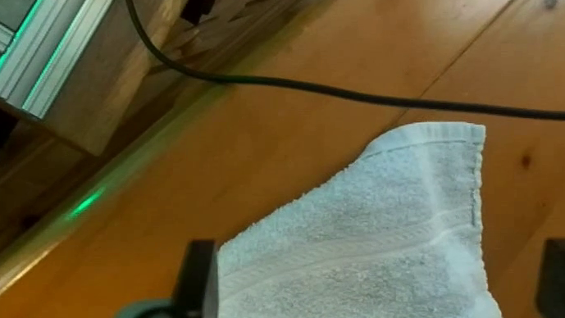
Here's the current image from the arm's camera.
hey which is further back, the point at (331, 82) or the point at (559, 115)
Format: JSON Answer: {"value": "point at (559, 115)"}
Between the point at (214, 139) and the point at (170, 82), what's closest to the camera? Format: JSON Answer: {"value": "point at (214, 139)"}
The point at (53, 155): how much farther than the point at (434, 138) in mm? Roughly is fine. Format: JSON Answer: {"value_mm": 386}
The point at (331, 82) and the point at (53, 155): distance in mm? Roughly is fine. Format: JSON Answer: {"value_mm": 531}
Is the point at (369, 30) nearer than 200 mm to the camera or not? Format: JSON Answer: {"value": false}
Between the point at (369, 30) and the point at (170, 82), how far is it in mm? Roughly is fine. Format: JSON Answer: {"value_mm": 186}
